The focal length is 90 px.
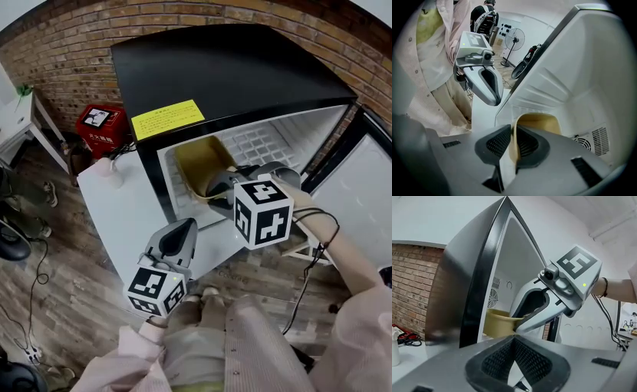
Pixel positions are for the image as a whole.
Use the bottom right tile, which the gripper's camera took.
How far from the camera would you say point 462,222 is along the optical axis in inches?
25.90

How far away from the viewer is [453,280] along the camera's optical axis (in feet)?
0.385

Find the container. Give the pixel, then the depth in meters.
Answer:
[495, 322], 0.158 meters

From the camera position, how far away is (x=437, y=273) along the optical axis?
0.741 ft

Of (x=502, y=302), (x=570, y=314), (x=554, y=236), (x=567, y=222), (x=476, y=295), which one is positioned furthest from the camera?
(x=567, y=222)

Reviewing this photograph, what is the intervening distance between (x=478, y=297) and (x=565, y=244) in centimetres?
142.2

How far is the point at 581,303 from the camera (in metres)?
0.132

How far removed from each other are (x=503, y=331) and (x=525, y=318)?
48 mm

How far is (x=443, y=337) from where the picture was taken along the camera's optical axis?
0.111 metres

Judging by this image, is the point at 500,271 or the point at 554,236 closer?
the point at 500,271

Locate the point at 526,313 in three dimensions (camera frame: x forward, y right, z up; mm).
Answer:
(197, 29, -45)

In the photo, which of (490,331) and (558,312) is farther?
(490,331)

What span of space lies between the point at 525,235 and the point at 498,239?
99mm

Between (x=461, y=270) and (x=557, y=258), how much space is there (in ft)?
0.541

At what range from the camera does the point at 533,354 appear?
6.8 centimetres

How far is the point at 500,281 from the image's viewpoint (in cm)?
41.8

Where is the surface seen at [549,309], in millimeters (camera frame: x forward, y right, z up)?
(149, 62, -29)

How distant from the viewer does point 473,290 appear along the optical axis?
0.087 meters
